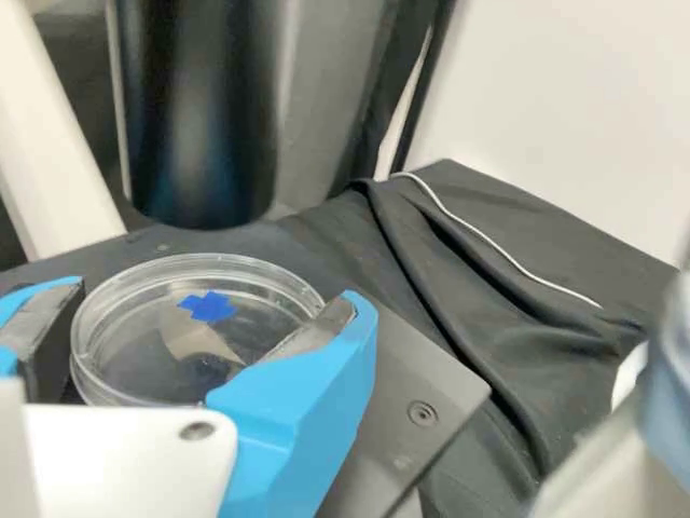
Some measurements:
Operator: Estimate depth: the microscope near (x=199, y=130). Report lengths in mm.
Robot: About 120 mm.
Operator: Estimate depth: the point at (x=570, y=27). Report lengths in mm.
Robot: About 708 mm.
Operator: Estimate depth: the point at (x=416, y=272). Report lengths in mm.
Robot: About 569 mm.
Operator: Estimate depth: the point at (x=308, y=126). Report lengths in mm.
Robot: About 787 mm.
Operator: Estimate depth: the point at (x=145, y=59). Report lengths in mm.
Robot: About 112 mm.
Operator: Estimate depth: the point at (x=442, y=146). Report lengths in mm.
Robot: About 904 mm.
Operator: For this image, is the camera closer to the point at (x=662, y=467) or not, when compared with the point at (x=45, y=154)? Answer yes or no.
Robot: Yes.
